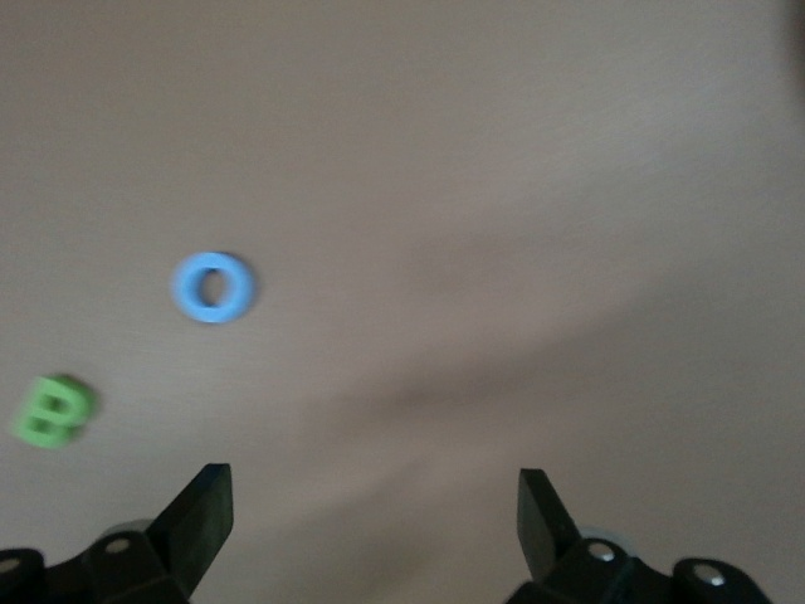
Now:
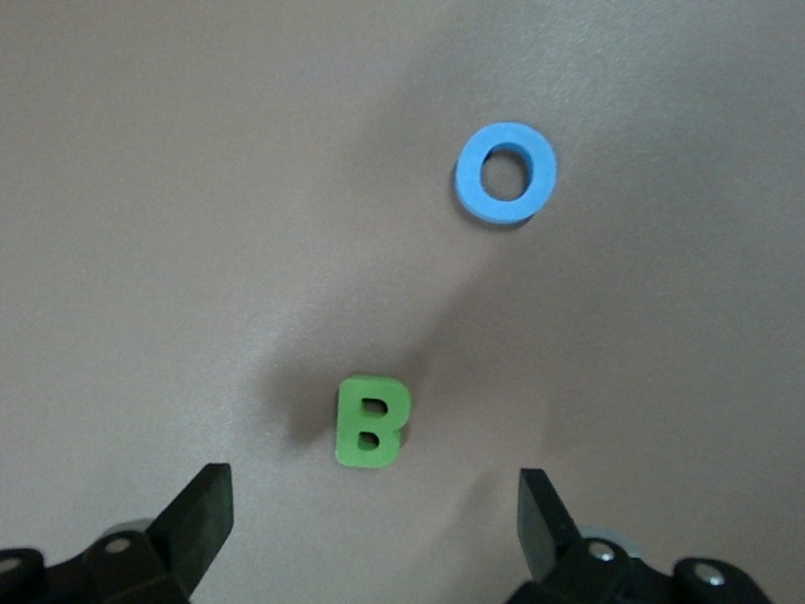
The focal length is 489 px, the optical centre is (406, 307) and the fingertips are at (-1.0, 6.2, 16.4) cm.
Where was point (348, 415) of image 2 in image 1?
[30, 402]
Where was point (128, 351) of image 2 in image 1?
out of view
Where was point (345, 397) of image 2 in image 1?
[34, 388]
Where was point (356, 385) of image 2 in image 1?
[45, 384]
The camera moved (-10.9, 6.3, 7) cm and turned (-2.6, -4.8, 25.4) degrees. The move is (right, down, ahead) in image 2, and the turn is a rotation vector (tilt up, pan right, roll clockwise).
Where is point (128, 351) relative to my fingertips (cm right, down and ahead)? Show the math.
In image 1: out of view, so can't triangulate
Estimated depth ≈ 18.0 cm
Right of the camera = (x − centre x) × depth / focal length = (128 − 406) × 18.0 / 489 = -10.2 cm
Down from the camera = (y − centre y) × depth / focal length = (351 − 307) × 18.0 / 489 = 1.6 cm
Offset = (right, down, depth) − fingertips = (-10.2, 1.6, 18.0) − (-1.0, 6.2, 16.4) = (-9.2, -4.6, 1.6) cm
Would closing now pinch that exact spot? no
